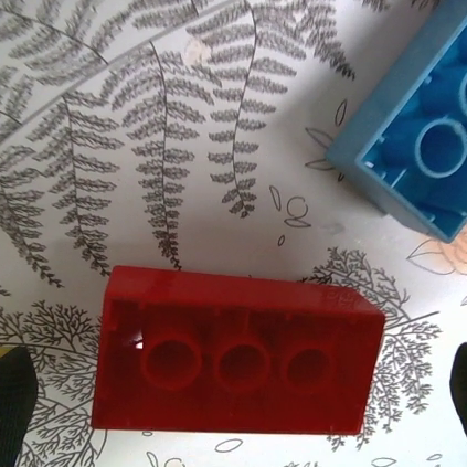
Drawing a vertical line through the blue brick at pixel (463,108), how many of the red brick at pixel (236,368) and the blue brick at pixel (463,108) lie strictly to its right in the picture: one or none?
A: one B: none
B
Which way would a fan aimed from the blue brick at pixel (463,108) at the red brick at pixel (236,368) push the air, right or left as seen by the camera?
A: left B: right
A
